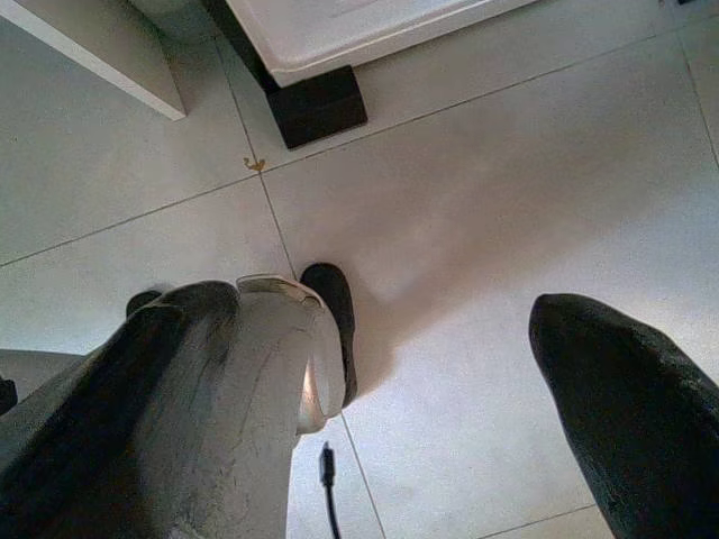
Q1. Distance from camera to the spot at pixel column 25, row 318: does it exceed 100 cm?
(A) No (B) Yes
A1. (A) No

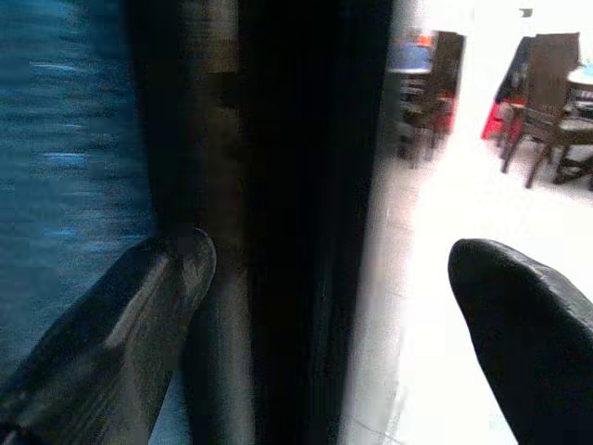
Q2. Distance from camera to the spot at pixel column 145, row 305: does it exceed 3 cm?
(A) No (B) Yes
A2. (B) Yes

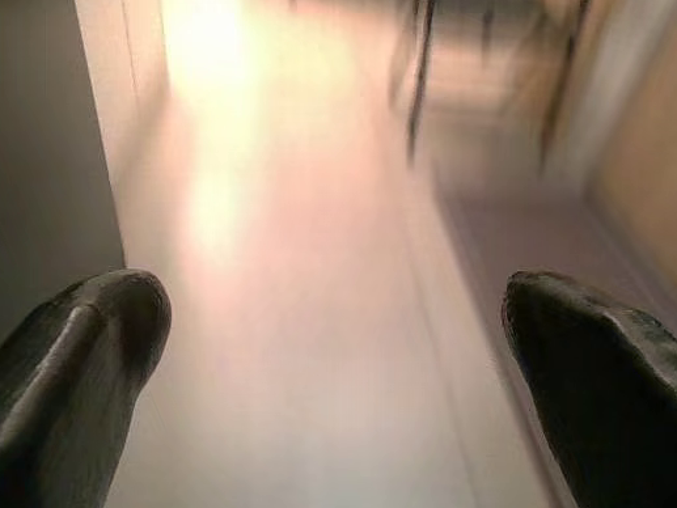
Q3. Distance from camera to the spot at pixel column 146, row 369: does it exceed 20 cm?
(A) No (B) Yes
A3. (A) No

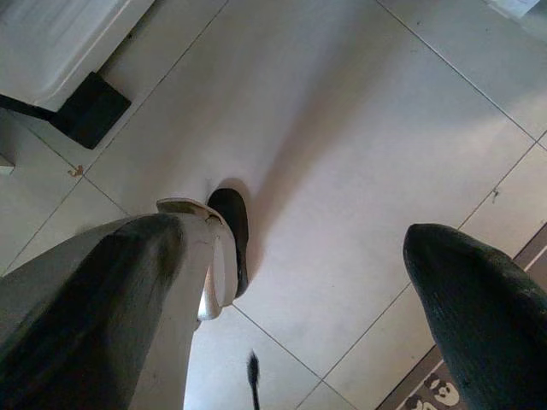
Q4. Distance from camera to the spot at pixel column 252, row 165: does it exceed 30 cm?
(A) No (B) Yes
A4. (B) Yes

